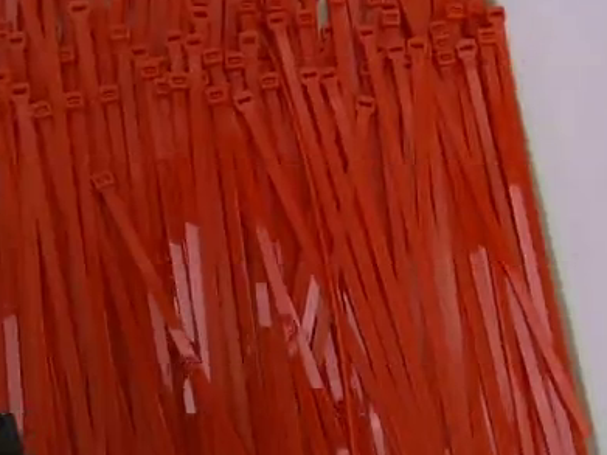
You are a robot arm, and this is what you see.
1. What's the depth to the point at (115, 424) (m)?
About 0.254 meters
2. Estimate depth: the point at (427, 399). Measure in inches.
About 10.4 inches
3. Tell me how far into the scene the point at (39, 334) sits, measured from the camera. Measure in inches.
About 10.2 inches
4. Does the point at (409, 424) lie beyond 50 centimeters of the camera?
No
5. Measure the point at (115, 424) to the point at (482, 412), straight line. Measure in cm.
About 15.8 centimeters
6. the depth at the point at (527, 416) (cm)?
About 26.7 centimeters
